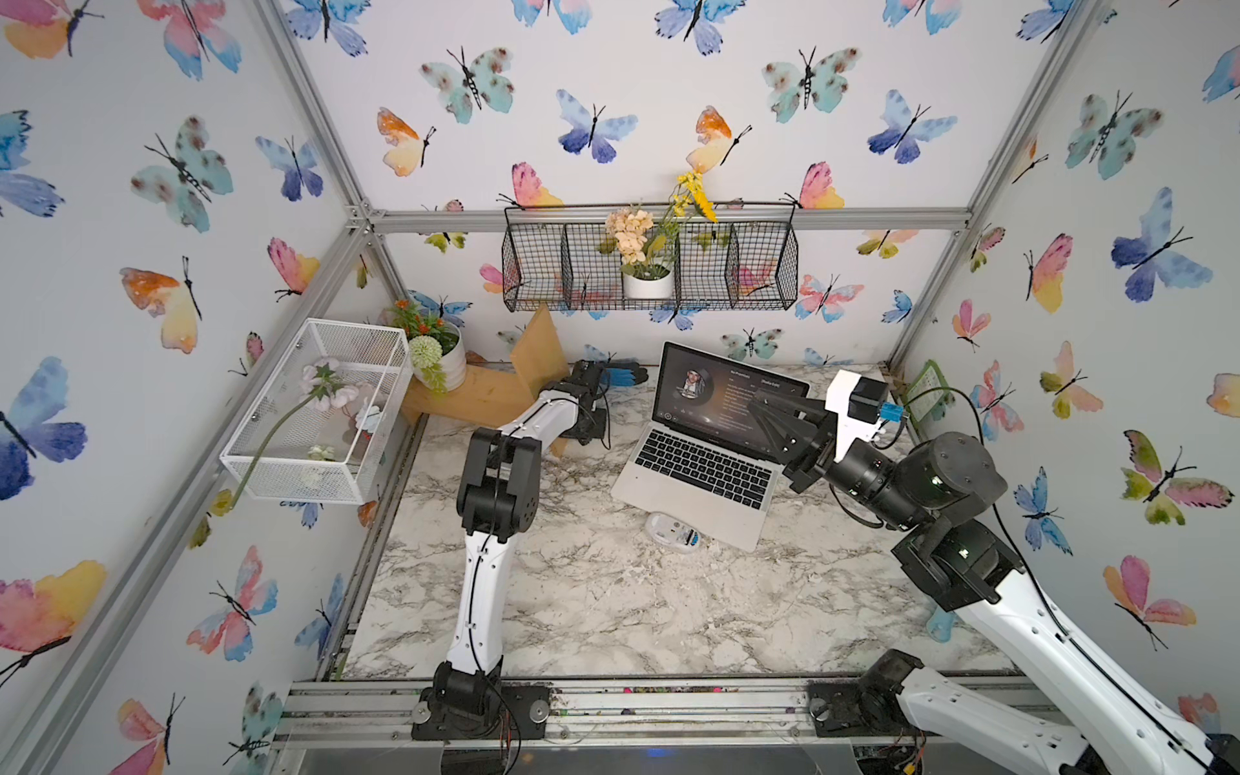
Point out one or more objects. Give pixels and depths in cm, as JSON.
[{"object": "white wireless mouse", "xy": [665, 528], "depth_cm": 92.2}, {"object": "white pot green plant", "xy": [437, 353], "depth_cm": 95.6}, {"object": "white pot peach flowers", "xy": [648, 250], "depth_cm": 87.9}]
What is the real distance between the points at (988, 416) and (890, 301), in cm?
33.1
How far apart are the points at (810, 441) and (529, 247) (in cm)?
72.4
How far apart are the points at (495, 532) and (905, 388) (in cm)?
106.0
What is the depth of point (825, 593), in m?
0.877
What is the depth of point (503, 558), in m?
0.639
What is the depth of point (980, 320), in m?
0.963
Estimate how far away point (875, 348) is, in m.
1.223
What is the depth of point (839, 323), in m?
1.160
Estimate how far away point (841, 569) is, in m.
0.902
